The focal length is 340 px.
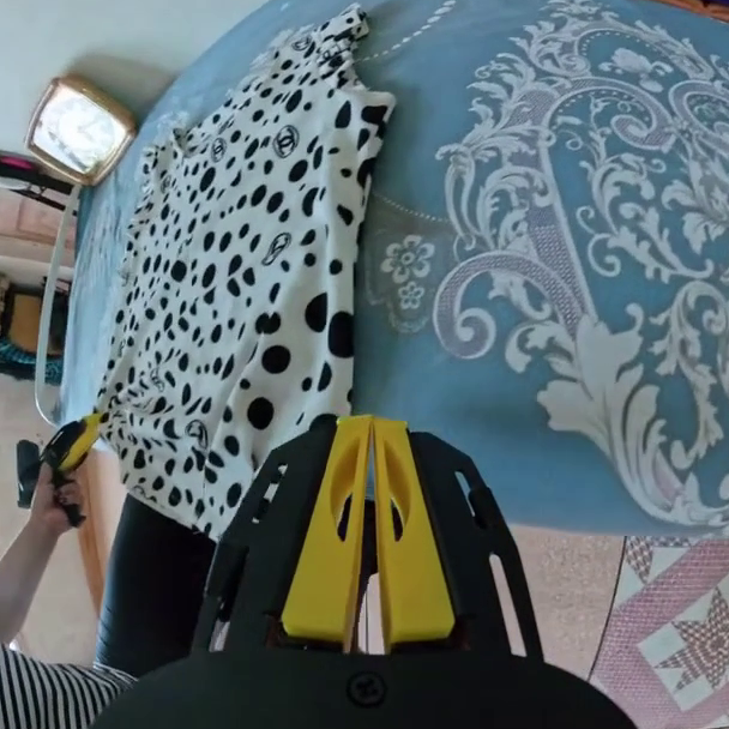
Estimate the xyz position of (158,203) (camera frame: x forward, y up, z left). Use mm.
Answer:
(593, 350, 417)

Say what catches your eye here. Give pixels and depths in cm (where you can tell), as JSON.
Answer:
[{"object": "polka dot vest", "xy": [239, 265], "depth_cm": 38.8}, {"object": "blue patterned bedspread", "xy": [652, 241]}]

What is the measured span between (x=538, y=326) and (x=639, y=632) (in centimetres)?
87.9

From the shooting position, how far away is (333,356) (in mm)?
262

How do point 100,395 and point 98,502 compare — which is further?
point 98,502

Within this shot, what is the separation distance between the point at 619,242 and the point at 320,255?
9.33 inches

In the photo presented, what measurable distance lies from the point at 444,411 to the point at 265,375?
6.45 inches

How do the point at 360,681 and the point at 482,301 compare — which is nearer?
the point at 360,681

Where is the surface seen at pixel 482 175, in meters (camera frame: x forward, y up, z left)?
(0.244, 0.155, -0.092)

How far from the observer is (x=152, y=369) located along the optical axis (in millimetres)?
485

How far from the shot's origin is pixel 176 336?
17.88 inches

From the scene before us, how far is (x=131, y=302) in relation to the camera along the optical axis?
595 mm

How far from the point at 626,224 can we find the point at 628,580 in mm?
800

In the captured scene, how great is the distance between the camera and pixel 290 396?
11.61 inches

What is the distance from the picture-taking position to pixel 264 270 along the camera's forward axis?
1.165 ft

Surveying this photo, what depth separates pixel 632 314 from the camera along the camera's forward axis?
0.561 ft

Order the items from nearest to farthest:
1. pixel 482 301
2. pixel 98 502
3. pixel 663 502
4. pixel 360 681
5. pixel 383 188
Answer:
pixel 360 681 < pixel 663 502 < pixel 482 301 < pixel 383 188 < pixel 98 502

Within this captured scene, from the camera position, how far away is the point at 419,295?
0.255 m
